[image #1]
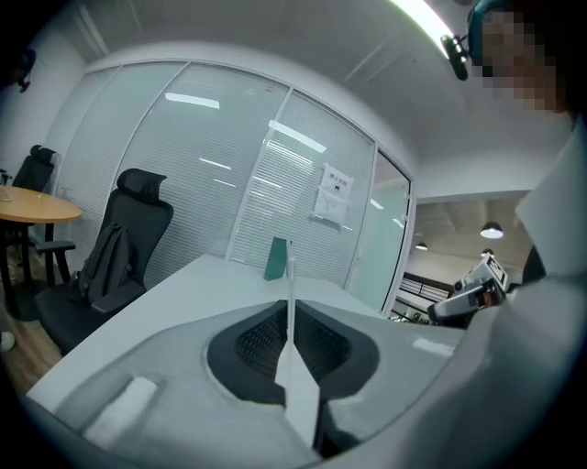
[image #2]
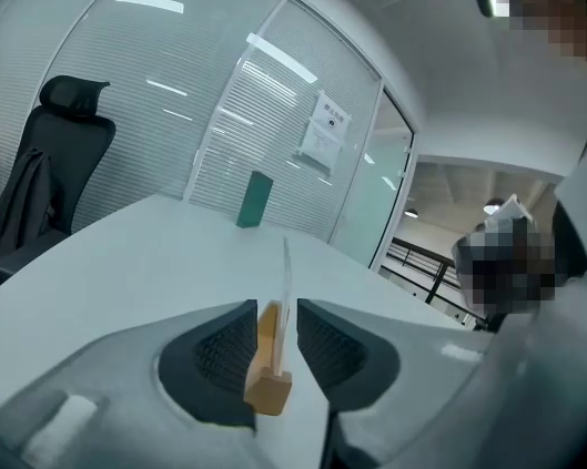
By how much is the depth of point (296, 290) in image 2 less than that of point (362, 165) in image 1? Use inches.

36.0 inches.

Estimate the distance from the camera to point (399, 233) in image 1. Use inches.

Approx. 63.8 inches.

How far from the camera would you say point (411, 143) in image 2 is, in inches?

Approx. 68.1 inches.

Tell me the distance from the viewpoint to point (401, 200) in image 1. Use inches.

Approx. 64.1 inches.

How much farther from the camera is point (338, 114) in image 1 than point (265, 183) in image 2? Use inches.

15.9 inches.

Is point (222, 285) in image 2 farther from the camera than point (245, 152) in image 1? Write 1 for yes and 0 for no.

0

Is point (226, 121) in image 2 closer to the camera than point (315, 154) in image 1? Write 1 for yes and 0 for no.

1

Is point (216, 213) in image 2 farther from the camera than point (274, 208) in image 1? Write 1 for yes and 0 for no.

0

